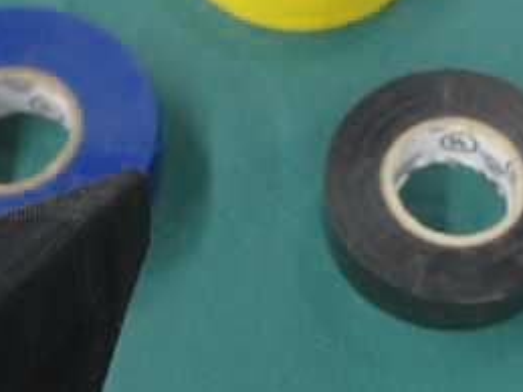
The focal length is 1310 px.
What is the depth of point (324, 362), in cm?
31.9
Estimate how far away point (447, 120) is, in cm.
33.5
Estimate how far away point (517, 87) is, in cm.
34.0
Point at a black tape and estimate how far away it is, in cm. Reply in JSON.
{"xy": [431, 283], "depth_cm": 31.2}
